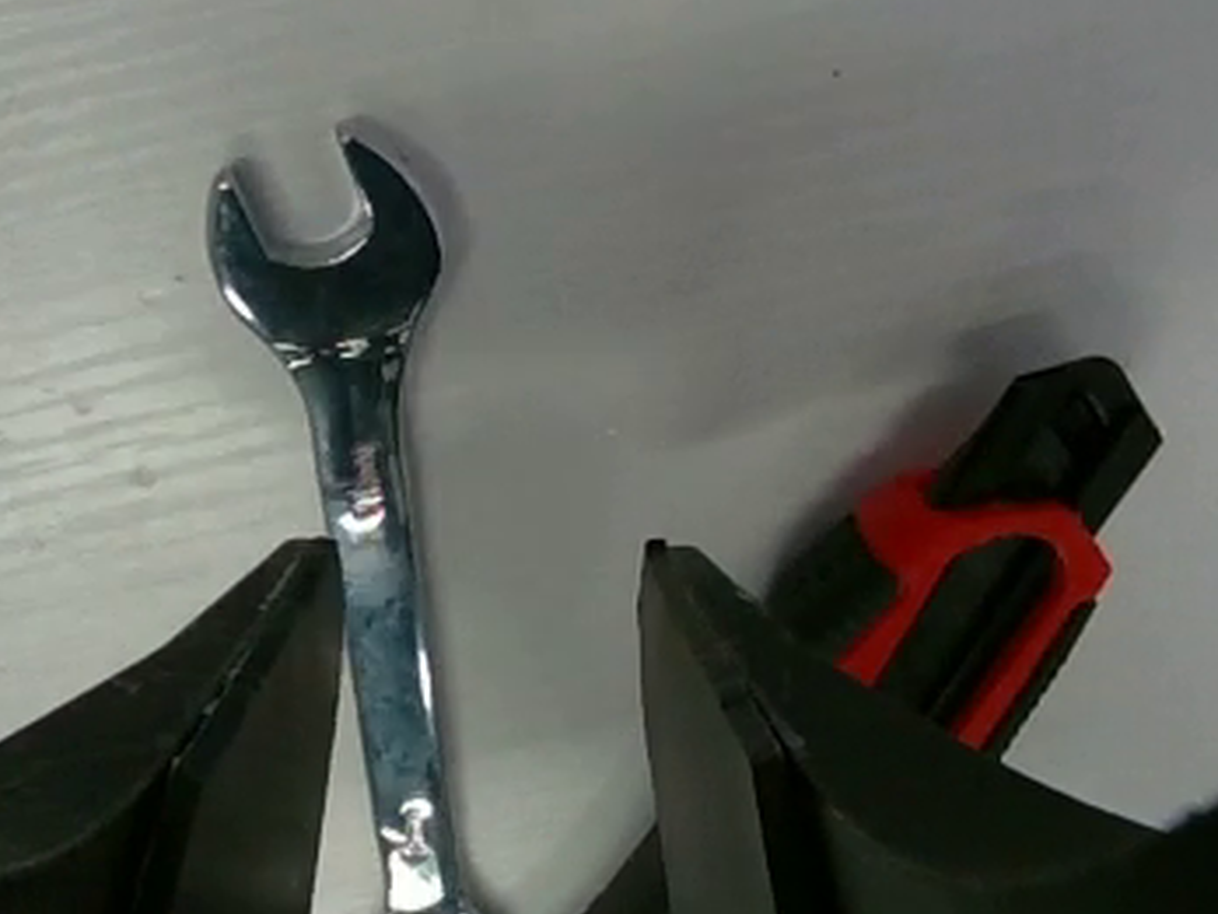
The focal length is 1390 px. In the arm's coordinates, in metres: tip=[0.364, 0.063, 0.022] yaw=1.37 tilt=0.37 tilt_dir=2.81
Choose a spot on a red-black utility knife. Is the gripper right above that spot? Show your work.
Red-black utility knife: pixel (953, 593)
Spot straight below the gripper: (480, 487)
Gap right in the image ≈ 0.054 m
Gap up in the image ≈ -0.008 m
Image right, in the arm's axes = (cos(yaw), sin(yaw)) = (cos(1.37), sin(1.37)) = (0.199, 0.980)
Image up, in the arm's axes = (-sin(yaw), cos(yaw)) = (-0.980, 0.199)
Move = gap right × image right + gap up × image up = 0.054 × (0.199, 0.980) + (-0.008) × (-0.980, 0.199) = (0.019, 0.051) m
New position = tip + move = (0.364, 0.063) + (0.019, 0.051) = (0.383, 0.114) m
Distance to move = √(0.019² + 0.051²) = 0.054 m
Lined up (within 0.02 m)? 0.054 ≥ 0.02, so no
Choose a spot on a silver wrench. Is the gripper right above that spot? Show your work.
Silver wrench: pixel (337, 316)
Spot straight below the gripper: (480, 487)
Gap right in the image ≈ -0.015 m
Gap up in the image ≈ 0.024 m
Image right, in the arm's axes = (cos(yaw), sin(yaw)) = (cos(1.37), sin(1.37)) = (0.199, 0.980)
Image up, in the arm's axes = (-sin(yaw), cos(yaw)) = (-0.980, 0.199)
Move = gap right × image right + gap up × image up = -0.015 × (0.199, 0.980) + 0.024 × (-0.980, 0.199) = (-0.027, -0.010) m
New position = tip + move = (0.364, 0.063) + (-0.027, -0.010) = (0.337, 0.053) m
Distance to move = √((-0.027)² + (-0.010)²) = 0.029 m
Lined up (within 0.02 m)? 0.029 ≥ 0.02, so no
